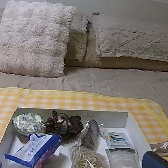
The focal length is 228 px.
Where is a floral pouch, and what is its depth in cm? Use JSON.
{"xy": [27, 123], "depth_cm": 54.4}
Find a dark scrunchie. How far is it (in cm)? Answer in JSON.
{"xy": [64, 123], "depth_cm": 55.3}
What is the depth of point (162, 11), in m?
1.415
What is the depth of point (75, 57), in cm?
114.5
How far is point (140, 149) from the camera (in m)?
0.508
